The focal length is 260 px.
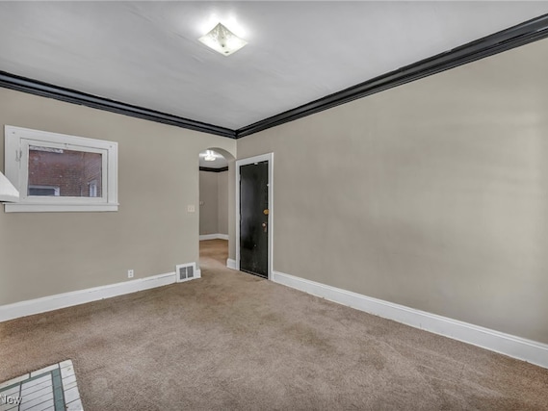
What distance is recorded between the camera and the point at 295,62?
253 centimetres

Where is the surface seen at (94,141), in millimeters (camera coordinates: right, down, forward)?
(-2280, -822, 3388)

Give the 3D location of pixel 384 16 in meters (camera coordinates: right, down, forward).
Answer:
(0.82, -1.39, 1.93)

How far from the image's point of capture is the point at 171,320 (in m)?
2.82

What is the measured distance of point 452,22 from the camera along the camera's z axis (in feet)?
6.56

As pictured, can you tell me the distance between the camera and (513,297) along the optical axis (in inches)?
83.4

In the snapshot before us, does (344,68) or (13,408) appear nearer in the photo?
(13,408)

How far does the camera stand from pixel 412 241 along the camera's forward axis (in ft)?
8.76

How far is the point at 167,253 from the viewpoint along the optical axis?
4.07 metres

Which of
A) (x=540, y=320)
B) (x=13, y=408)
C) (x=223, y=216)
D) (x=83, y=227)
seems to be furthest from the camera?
(x=223, y=216)

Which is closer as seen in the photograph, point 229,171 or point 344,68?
point 344,68

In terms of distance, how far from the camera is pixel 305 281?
372 cm

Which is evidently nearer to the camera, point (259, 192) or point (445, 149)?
point (445, 149)

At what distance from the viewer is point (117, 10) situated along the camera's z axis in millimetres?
1869

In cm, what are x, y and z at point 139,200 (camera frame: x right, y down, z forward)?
(-192, -7, 379)

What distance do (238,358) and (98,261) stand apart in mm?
2428

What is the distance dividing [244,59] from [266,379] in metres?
2.68

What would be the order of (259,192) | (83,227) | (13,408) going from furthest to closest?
(259,192), (83,227), (13,408)

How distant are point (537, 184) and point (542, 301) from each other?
2.95 ft

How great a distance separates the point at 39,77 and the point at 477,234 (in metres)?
4.60

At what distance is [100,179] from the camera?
3.48m

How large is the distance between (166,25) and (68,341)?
9.22 ft

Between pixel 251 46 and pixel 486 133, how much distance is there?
2.14 meters
